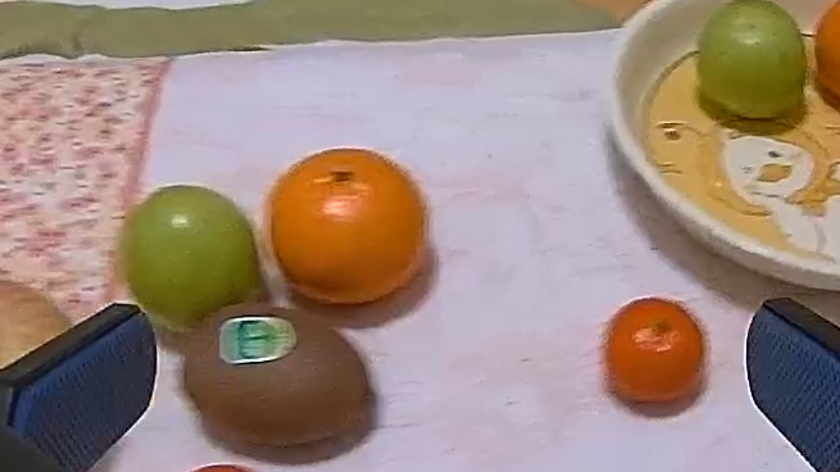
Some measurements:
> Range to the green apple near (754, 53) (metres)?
0.400 metres.
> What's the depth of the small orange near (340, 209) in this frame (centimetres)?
33.7 centimetres.
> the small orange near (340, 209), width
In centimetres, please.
5.7 centimetres.
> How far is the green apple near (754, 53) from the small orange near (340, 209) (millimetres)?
191 millimetres.
